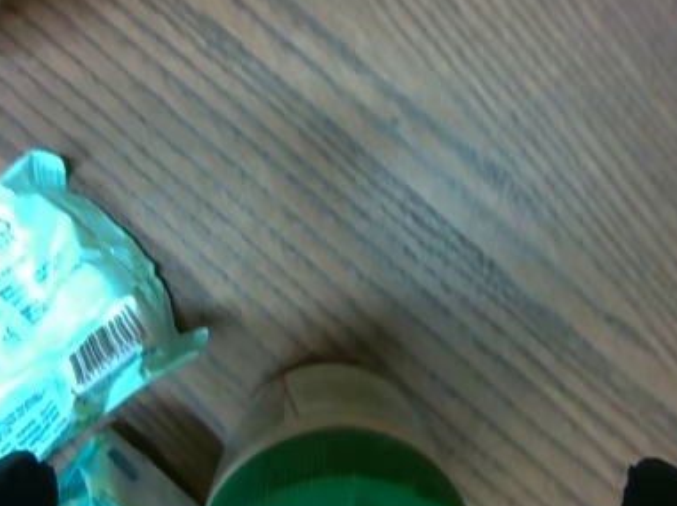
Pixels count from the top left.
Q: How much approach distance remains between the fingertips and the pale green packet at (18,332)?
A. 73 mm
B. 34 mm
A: A. 73 mm
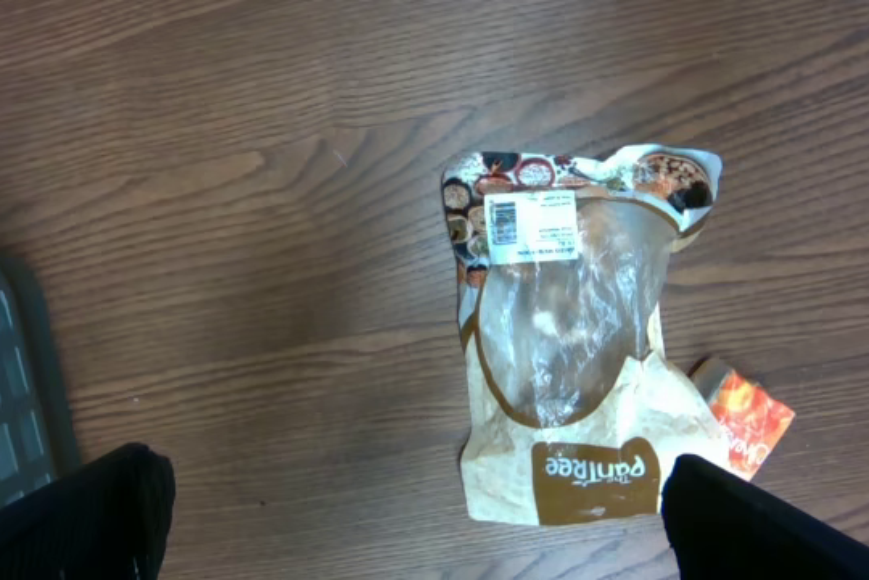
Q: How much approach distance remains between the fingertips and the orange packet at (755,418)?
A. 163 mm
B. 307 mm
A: A. 163 mm
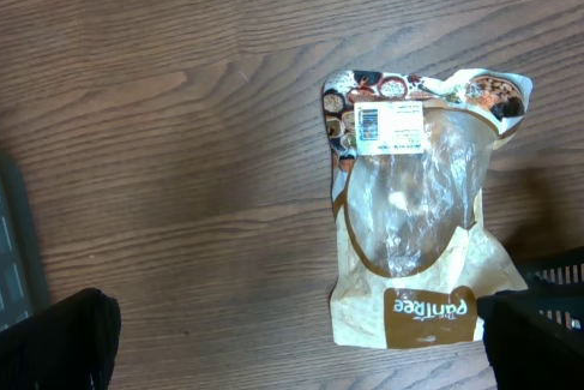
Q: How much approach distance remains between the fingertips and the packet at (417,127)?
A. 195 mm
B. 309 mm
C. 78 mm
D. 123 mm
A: A. 195 mm
